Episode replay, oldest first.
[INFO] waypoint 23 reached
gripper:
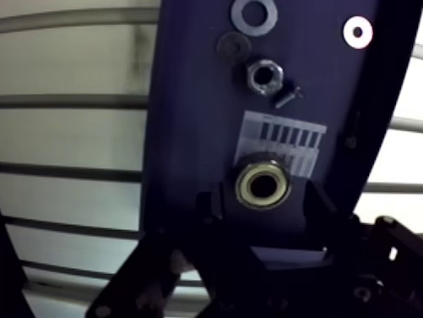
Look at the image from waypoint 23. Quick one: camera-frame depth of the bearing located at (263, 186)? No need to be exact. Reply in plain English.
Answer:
Depth: 8 inches.
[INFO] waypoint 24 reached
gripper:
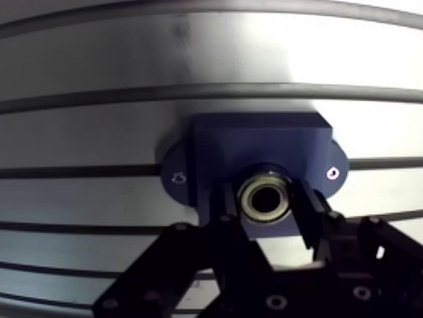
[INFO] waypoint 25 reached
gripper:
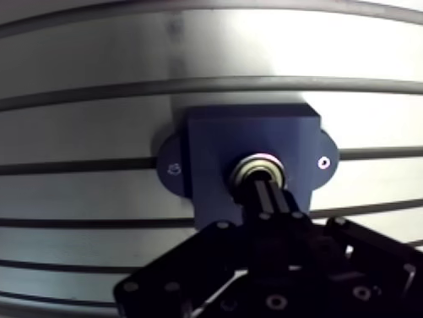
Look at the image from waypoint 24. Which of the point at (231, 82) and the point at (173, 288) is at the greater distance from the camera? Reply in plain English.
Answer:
I'd go with the point at (231, 82).
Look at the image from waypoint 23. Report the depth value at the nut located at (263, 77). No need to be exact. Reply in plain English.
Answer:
Its depth is about 6 inches.
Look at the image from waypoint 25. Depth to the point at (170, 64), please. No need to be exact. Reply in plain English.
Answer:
Roughly 7 inches from the viewpoint.
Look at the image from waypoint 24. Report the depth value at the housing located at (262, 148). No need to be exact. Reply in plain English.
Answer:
The depth is 7 inches.
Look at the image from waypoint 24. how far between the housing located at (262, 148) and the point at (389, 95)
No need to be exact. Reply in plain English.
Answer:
They're about 4 inches apart.
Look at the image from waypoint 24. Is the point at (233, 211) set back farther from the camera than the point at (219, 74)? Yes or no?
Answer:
No.
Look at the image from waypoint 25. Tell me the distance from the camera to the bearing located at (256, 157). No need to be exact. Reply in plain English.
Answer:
Roughly 7 inches from the viewpoint.
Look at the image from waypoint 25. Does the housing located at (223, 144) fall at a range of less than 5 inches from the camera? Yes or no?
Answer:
No.
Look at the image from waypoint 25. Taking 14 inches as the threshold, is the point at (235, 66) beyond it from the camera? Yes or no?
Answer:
No.
